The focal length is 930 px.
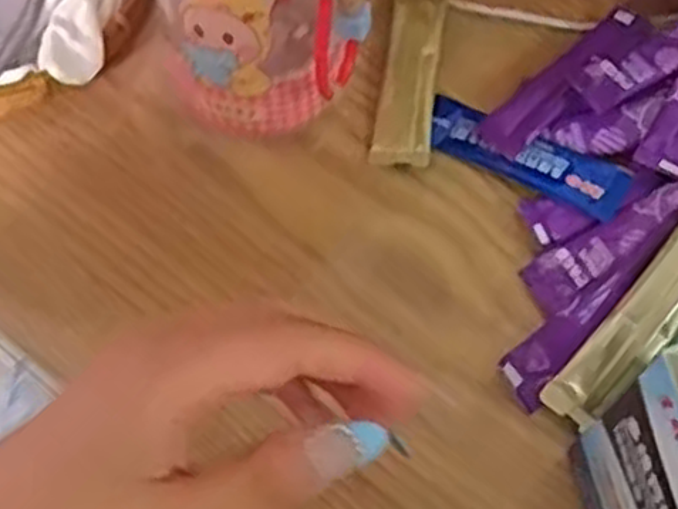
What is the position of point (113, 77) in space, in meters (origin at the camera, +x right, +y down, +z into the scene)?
(-0.105, -0.083, 0.442)

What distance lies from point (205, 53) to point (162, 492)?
0.180m

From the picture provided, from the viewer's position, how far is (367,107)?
42.5 centimetres

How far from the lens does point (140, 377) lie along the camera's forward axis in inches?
10.05

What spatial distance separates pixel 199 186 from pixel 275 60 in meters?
0.102

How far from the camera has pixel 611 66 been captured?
1.349ft

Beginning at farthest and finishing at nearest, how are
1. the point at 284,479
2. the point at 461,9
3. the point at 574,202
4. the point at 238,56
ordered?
the point at 461,9 > the point at 574,202 > the point at 238,56 > the point at 284,479

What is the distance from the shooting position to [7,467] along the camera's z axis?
267 millimetres

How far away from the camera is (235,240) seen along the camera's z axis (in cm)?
45.2

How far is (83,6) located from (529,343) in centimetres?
24.7

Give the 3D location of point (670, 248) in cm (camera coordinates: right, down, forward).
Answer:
(13.1, -0.3, 36.3)

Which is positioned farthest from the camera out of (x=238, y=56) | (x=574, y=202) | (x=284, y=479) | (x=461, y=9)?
(x=461, y=9)

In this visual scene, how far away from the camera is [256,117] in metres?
0.399

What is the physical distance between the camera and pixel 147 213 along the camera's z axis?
0.451 meters

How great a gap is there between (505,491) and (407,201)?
130 mm

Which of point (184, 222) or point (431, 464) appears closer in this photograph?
point (431, 464)

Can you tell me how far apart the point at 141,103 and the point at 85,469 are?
0.231 m

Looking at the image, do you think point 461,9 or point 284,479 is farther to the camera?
point 461,9

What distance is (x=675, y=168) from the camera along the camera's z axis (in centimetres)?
39.2

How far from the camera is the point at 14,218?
1.433 ft

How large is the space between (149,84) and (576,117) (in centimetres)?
20.1

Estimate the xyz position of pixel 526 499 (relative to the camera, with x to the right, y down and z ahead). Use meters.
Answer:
(0.075, 0.097, 0.369)

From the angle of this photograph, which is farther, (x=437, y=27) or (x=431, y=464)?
(x=437, y=27)
